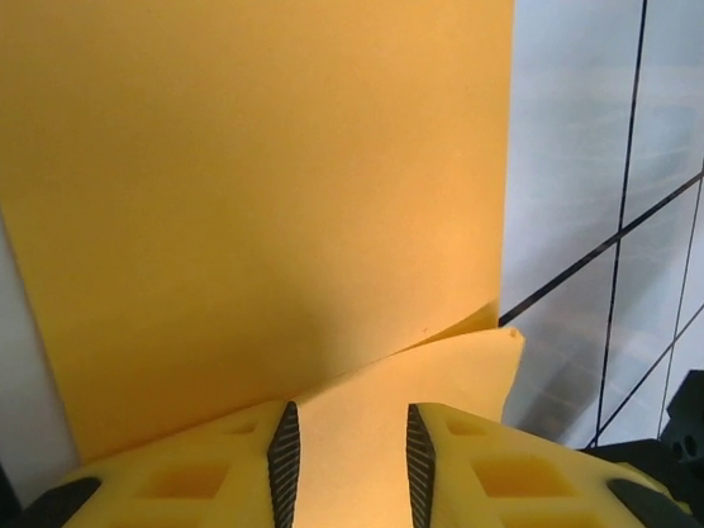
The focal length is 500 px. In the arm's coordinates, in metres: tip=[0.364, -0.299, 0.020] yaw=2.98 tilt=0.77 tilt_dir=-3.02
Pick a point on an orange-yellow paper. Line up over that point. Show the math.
Orange-yellow paper: at (242, 134)
Going straight down, the gripper lands at: (321, 404)
Gap right in the picture ≈ -0.015 m
Gap up in the picture ≈ 0.053 m
Picture right, in the arm's axes = (cos(yaw), sin(yaw)) = (cos(2.98), sin(2.98)) = (-0.987, 0.161)
Picture up, in the arm's axes = (-sin(yaw), cos(yaw)) = (-0.161, -0.987)
Move = gap right × picture right + gap up × picture up = -0.015 × (-0.987, 0.161) + 0.053 × (-0.161, -0.987) = (0.006, -0.055) m
Goal = tip + move = (0.364, -0.299) + (0.006, -0.055) = (0.370, -0.354) m
Length of the move = √(0.006² + (-0.055)²) = 0.055 m
Already lined up (within 0.02 m)? 0.055 ≥ 0.02, so no
